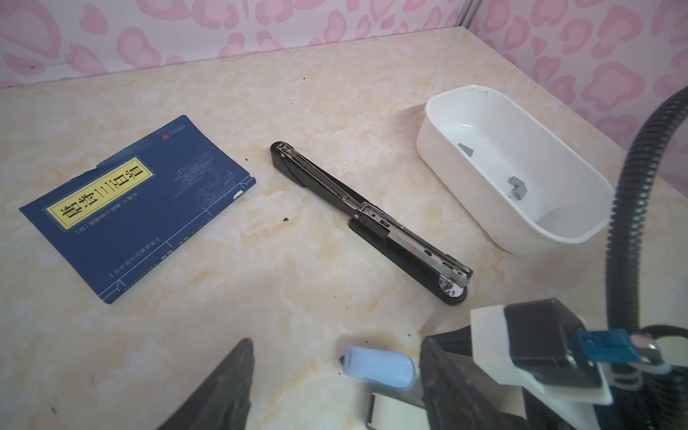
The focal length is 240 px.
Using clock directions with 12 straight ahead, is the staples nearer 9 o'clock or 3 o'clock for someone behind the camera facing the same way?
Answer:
3 o'clock
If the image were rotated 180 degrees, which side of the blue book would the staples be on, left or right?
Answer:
left
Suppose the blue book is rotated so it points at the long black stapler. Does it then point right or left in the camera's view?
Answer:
right
